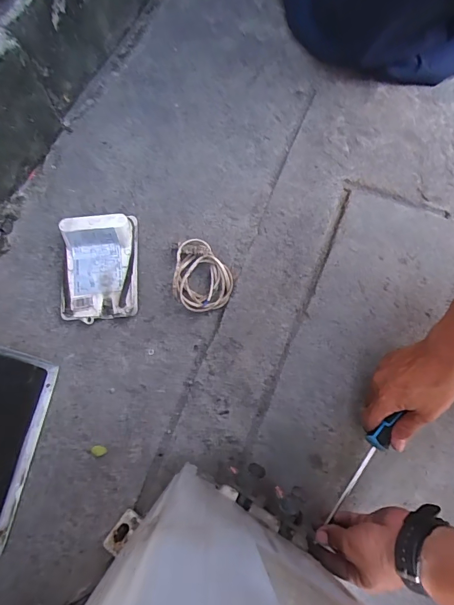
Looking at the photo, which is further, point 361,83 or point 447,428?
point 361,83

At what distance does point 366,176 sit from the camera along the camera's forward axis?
0.58 m

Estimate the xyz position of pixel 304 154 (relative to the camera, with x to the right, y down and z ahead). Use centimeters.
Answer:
(11.8, -22.5, 59.1)

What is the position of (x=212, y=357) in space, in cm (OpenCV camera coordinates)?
(-2.1, 7.9, 55.5)

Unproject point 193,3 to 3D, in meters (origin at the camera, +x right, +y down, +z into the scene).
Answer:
(-0.063, -0.557, 0.722)

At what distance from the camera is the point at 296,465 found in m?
0.52

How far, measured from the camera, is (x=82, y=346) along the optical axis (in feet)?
1.84

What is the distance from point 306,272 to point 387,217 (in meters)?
0.14

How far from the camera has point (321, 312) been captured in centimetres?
54.8

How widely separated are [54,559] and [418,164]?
0.74 meters

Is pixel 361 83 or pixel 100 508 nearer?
pixel 100 508

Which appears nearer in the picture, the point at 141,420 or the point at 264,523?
the point at 264,523

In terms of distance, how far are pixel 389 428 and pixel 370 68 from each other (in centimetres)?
51.7

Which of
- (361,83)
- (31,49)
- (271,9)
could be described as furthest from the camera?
(271,9)

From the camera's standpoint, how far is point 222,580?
0.606ft

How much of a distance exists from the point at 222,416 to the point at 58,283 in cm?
31.6

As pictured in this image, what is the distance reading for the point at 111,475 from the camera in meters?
0.52

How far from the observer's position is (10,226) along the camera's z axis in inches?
23.48

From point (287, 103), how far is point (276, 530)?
0.60 metres

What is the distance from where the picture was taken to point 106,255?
571 millimetres

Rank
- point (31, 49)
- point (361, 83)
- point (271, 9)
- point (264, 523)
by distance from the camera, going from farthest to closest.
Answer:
point (271, 9)
point (361, 83)
point (31, 49)
point (264, 523)

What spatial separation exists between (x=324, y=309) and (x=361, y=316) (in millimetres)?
52

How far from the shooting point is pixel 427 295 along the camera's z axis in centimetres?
52.6
